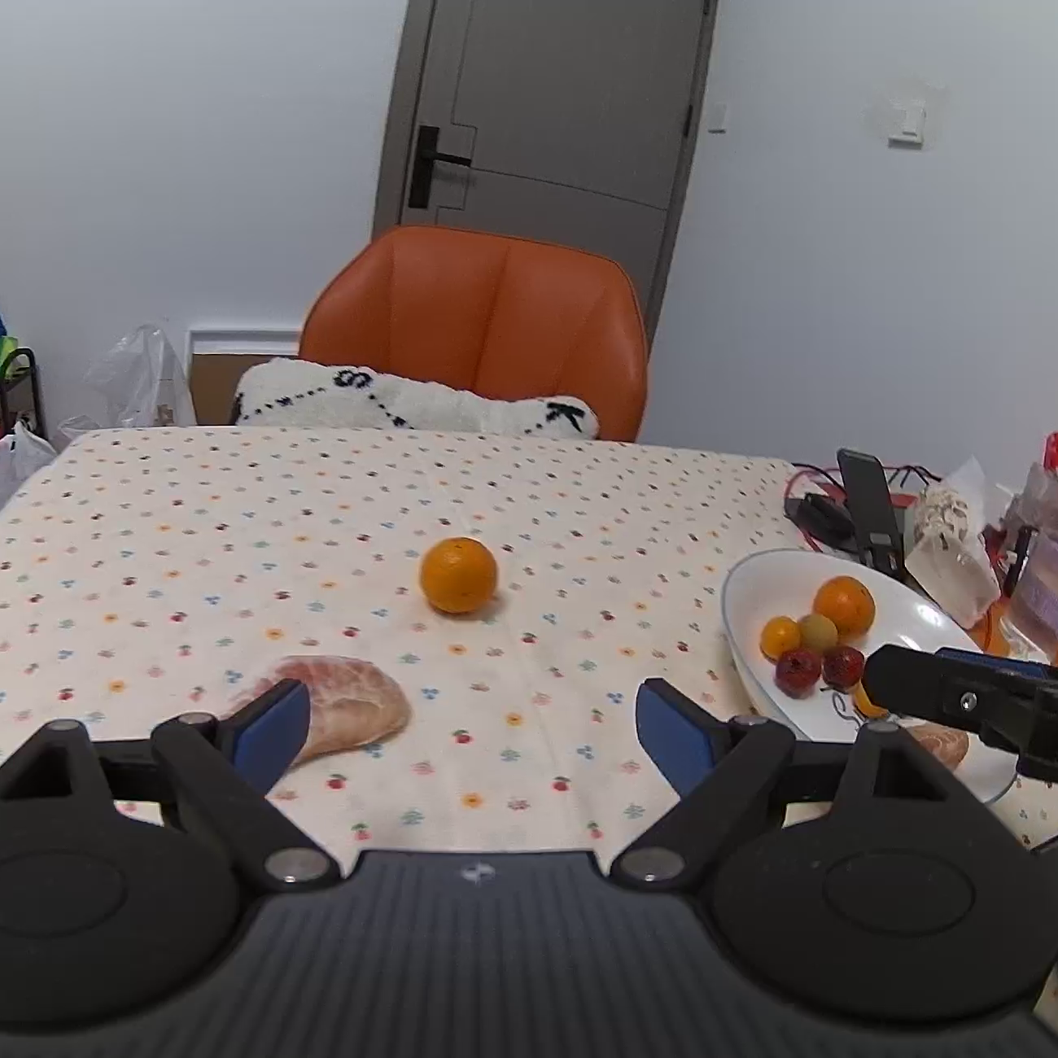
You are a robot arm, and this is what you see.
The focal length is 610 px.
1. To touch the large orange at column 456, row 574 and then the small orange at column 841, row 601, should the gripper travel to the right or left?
Right.
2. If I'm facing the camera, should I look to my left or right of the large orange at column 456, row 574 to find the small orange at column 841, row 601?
Left.
